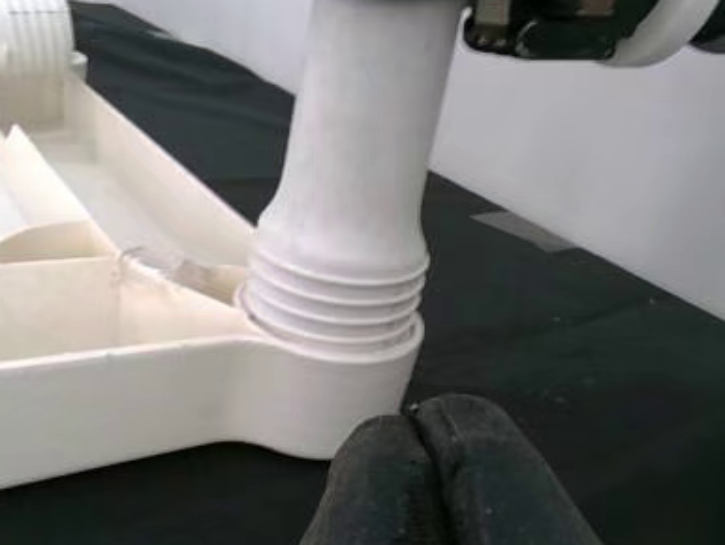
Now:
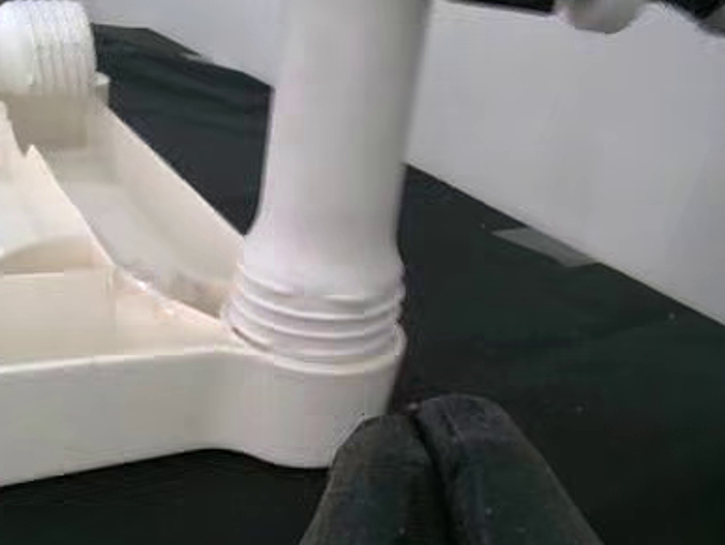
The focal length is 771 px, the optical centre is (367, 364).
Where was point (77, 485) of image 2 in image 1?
[92, 481]
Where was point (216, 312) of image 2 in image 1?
[231, 300]
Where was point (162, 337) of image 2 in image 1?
[173, 328]
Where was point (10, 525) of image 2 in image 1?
[27, 523]
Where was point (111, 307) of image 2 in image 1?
[116, 295]
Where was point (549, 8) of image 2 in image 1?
moved
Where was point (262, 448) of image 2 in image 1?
[282, 440]
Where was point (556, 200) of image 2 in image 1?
[540, 187]
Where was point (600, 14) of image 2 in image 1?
moved
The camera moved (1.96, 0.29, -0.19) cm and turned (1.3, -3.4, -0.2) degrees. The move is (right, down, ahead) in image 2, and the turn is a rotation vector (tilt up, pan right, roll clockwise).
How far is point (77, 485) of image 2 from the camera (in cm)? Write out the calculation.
Same point in image 1: (92, 481)
Lens distortion: small
Without the rotation = (92, 481) rotated by (-1.3, 3.4, 0.2) degrees = (141, 496)
Parallax in x = 141 - 77 = 64 px
Pixels from centre = 141 - 367 = -226 px
Depth = (focal length * move right - pixels from centre * move ahead) / parallax = (771 * 1.96 - (-226) * (-0.19)) / 64 = (1511.16 - 42.94) / 64 = 1468.22 / 64 = 22.9 cm
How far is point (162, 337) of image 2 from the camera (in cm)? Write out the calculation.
Same point in image 1: (173, 328)
Lens distortion: small
Without the rotation = (173, 328) rotated by (-1.3, 3.4, 0.2) degrees = (221, 345)
Parallax in x = 221 - 162 = 59 px
Pixels from centre = 221 - 367 = -146 px
Depth = (focal length * move right - pixels from centre * move ahead) / parallax = (771 * 1.96 - (-146) * (-0.19)) / 59 = (1511.16 - 27.74) / 59 = 1483.42 / 59 = 25.1 cm
